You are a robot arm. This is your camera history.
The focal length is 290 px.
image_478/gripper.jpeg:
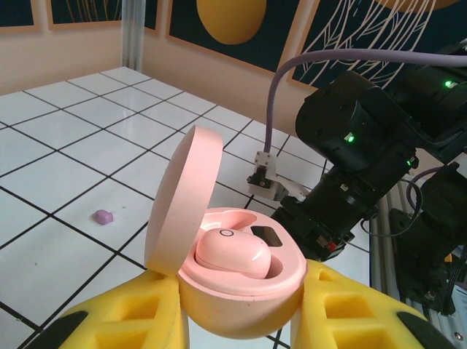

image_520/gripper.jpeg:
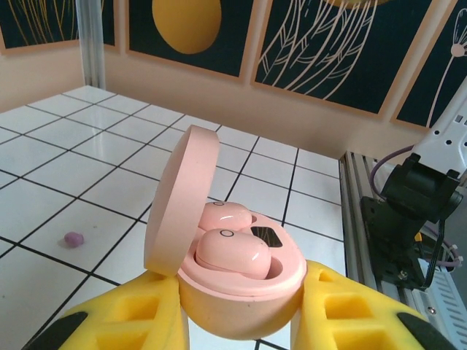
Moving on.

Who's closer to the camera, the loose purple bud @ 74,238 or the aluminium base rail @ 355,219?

The loose purple bud.

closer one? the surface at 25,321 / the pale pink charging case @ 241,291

The pale pink charging case @ 241,291.

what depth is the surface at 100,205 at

418 mm.

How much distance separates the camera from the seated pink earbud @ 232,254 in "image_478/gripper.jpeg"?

78 mm.

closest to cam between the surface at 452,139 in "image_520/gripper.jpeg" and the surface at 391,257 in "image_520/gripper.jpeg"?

The surface at 452,139 in "image_520/gripper.jpeg".

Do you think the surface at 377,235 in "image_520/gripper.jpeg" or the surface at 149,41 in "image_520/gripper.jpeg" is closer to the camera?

The surface at 377,235 in "image_520/gripper.jpeg".

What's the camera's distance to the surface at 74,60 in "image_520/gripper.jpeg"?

749 mm.

